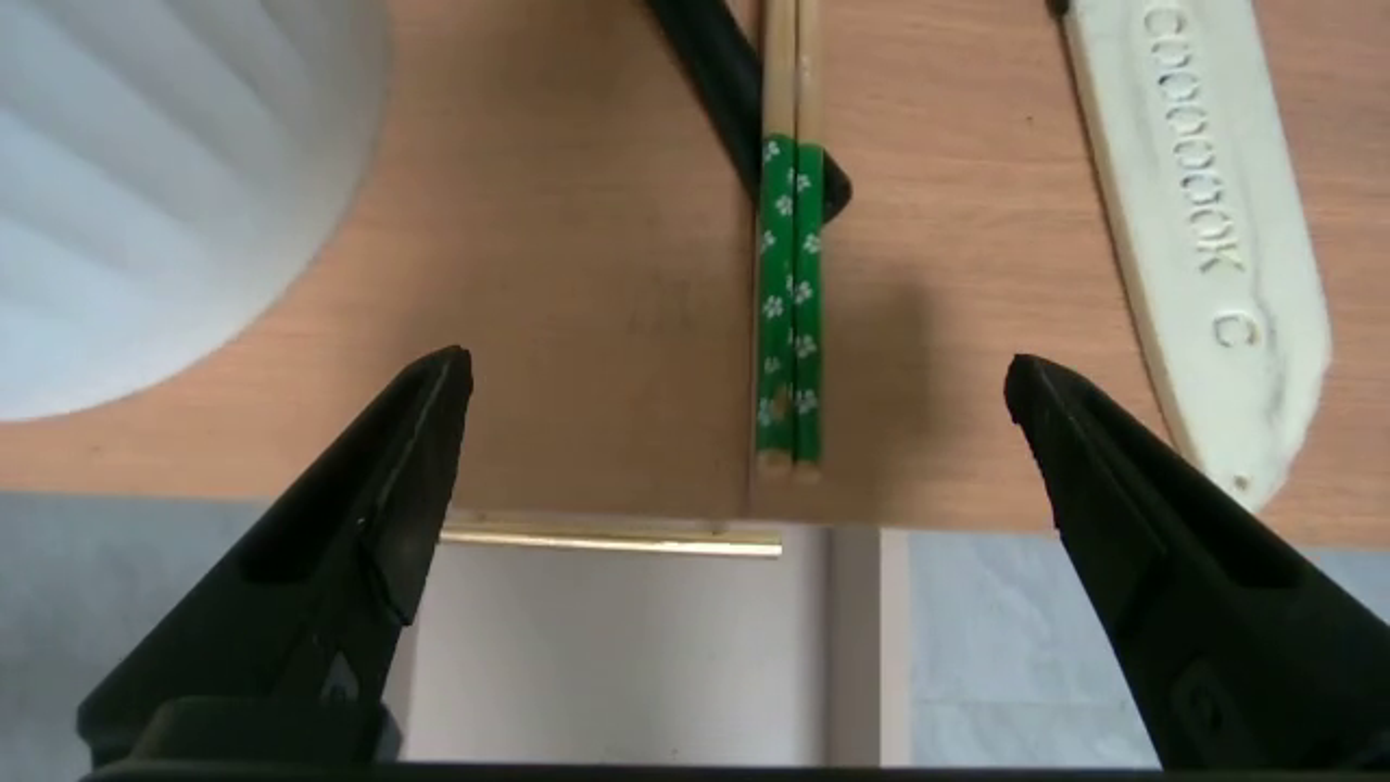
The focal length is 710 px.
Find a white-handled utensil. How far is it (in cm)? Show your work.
Location: (1206, 240)
Opposite edges: (1119, 267), (1304, 221)
Size in the image = √((1304 − 1119)² + (267 − 221)²) = 191 px
Real size ≈ 4.8 cm
Distance from the camera = focal length × real size / size in the image = 710 × 4.8 / 191 = 17.8 cm
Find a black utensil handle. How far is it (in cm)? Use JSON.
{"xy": [706, 79], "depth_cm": 19.3}
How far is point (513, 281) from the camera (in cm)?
18.7
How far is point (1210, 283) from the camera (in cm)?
18.0
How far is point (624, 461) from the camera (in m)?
0.18
